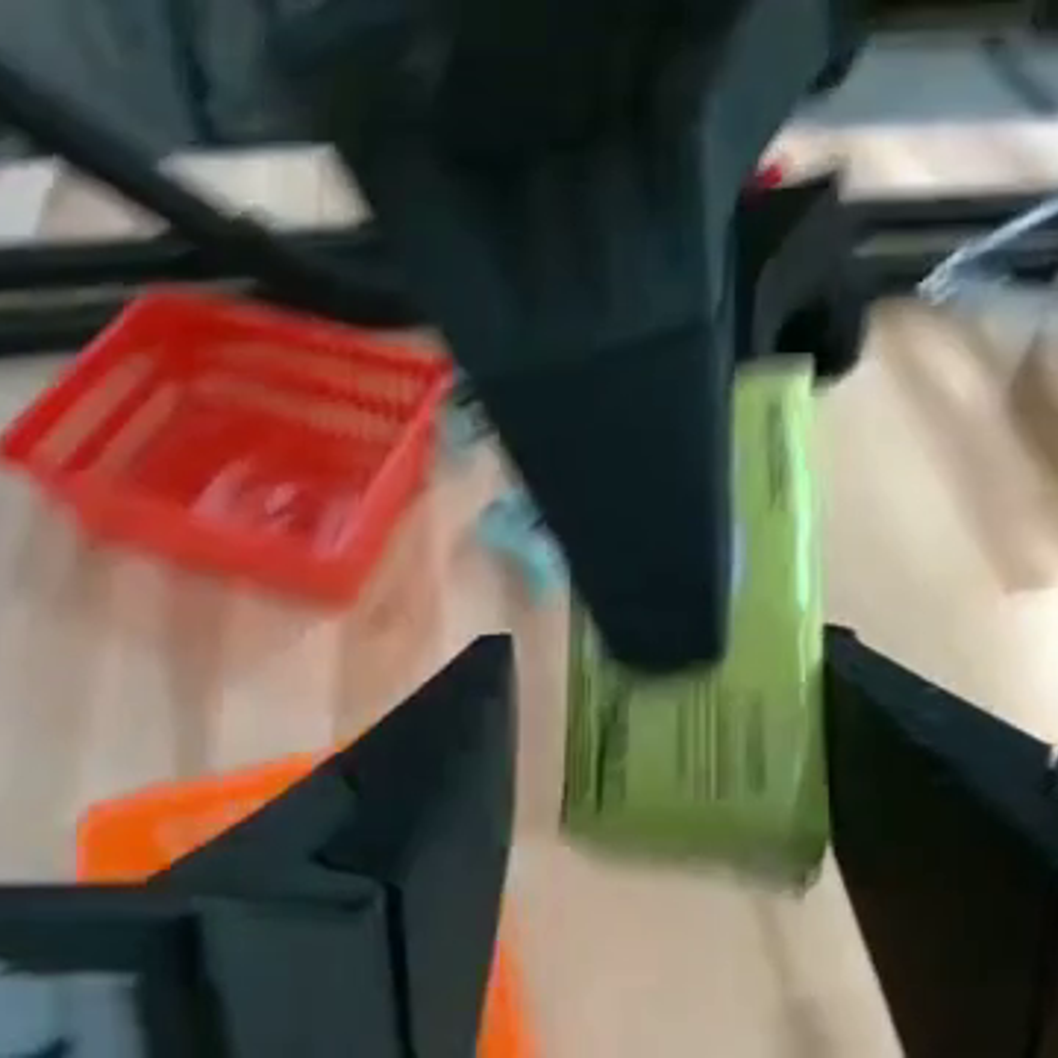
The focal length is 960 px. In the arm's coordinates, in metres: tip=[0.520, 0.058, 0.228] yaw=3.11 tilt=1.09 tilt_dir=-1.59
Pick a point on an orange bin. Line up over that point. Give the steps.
Orange bin: pixel (224, 436)
Going straight down, the gripper lands at: (681, 690)
Offset right in the image ≈ -0.187 m
Offset up in the image ≈ 0.272 m
Image right, in the arm's axes = (cos(yaw), sin(yaw)) = (cos(3.11), sin(3.11)) = (-1.000, 0.032)
Image up, in the arm's axes = (-sin(yaw), cos(yaw)) = (-0.032, -1.000)
Move = offset right × image right + offset up × image up = -0.187 × (-1.000, 0.032) + 0.272 × (-0.032, -1.000) = (0.178, -0.278) m
New position = tip + move = (0.520, 0.058) + (0.178, -0.278) = (0.698, -0.220) m
Length of the move = √(0.178² + (-0.278)²) = 0.330 m
Lined up before moving (within 0.02 m)? 0.330 ≥ 0.02, so no
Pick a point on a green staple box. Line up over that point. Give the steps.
Green staple box: pixel (695, 745)
Going straight down, the gripper lands at: (681, 690)
Offset right in the image ≈ 0.000 m
Offset up in the image ≈ -0.010 m
Image right, in the arm's axes = (cos(yaw), sin(yaw)) = (cos(3.11), sin(3.11)) = (-1.000, 0.032)
Image up, in the arm's axes = (-sin(yaw), cos(yaw)) = (-0.032, -1.000)
Move = offset right × image right + offset up × image up = 0.000 × (-1.000, 0.032) + (-0.010) × (-0.032, -1.000) = (0.000, 0.010) m
New position = tip + move = (0.520, 0.058) + (0.000, 0.010) = (0.520, 0.068) m
Length of the move = √(0.000² + 0.010²) = 0.010 m
Lined up before moving (within 0.02 m)? 0.010 < 0.02, so yes
